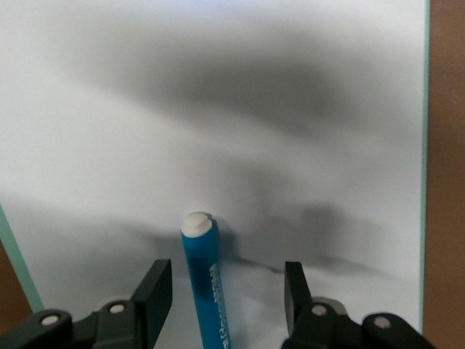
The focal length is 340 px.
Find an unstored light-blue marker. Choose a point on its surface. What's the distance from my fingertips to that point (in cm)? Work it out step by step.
Where the fingertips would meet: at (229, 280), depth ≈ 16.4 cm
Unstored light-blue marker: at (207, 281), depth ≈ 16.6 cm
Ahead = object depth − fingertip depth = 16.6 − 16.4 = 0.2 cm
Right of the fingertips ≈ -1.1 cm
Down from the fingertips ≈ 0.2 cm
Distance = √(ahead² + right² + down²) = √(0.2² + (-1.1)² + 0.2²) = 1.1 cm
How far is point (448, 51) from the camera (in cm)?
14.0
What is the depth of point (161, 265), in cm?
15.0
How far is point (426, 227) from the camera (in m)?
0.17
